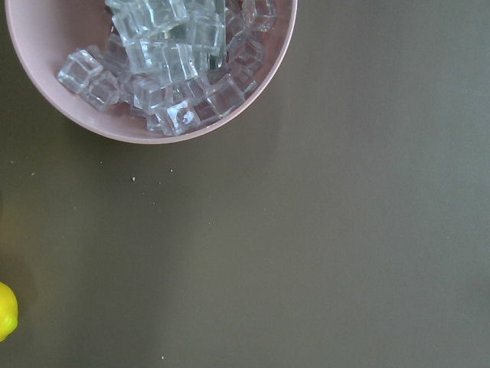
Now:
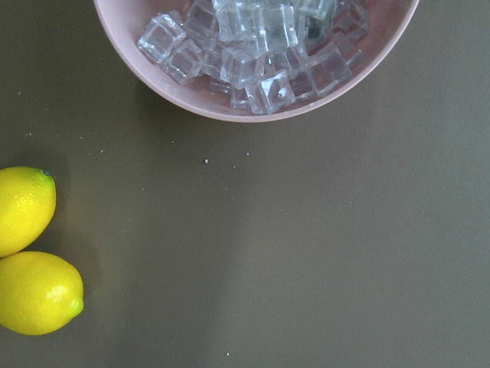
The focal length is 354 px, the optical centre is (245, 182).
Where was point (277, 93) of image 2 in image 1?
[183, 117]
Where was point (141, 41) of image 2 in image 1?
[61, 74]
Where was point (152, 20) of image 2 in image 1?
[69, 56]
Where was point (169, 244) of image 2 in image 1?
[102, 258]
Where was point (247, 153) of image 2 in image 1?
[171, 170]
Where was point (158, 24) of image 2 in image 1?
[74, 60]
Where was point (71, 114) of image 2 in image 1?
[1, 140]
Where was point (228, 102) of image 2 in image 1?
[145, 125]
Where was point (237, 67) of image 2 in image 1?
[147, 96]
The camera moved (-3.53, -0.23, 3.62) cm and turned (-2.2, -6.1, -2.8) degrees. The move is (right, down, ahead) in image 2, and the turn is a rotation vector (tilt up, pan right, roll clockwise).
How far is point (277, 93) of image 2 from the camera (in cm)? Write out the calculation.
In image 1: (183, 117)
Lens distortion: small
With the camera's turn undone = (183, 117) rotated by (2.2, 6.1, 2.8) degrees = (224, 102)
Shift in x = 224 − 277 = -53 px
Pixels from centre = 224 − 245 = -21 px
Depth = (focal length × move right − pixels from centre × move ahead) / shift = (354 × (-3.53) − (-21) × 3.62) / (-53) = (-1249.62 − (-76.02)) / (-53) = -1173.6 / (-53) = 22.1 cm
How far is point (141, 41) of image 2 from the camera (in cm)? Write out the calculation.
In image 1: (61, 74)
Lens distortion: small
With the camera's turn undone = (61, 74) rotated by (2.2, 6.1, 2.8) degrees = (110, 57)
Shift in x = 110 − 141 = -31 px
Pixels from centre = 110 − 245 = -135 px
Depth = (focal length × move right − pixels from centre × move ahead) / shift = (354 × (-3.53) − (-135) × 3.62) / (-31) = (-1249.62 − (-488.7)) / (-31) = -760.92 / (-31) = 24.5 cm
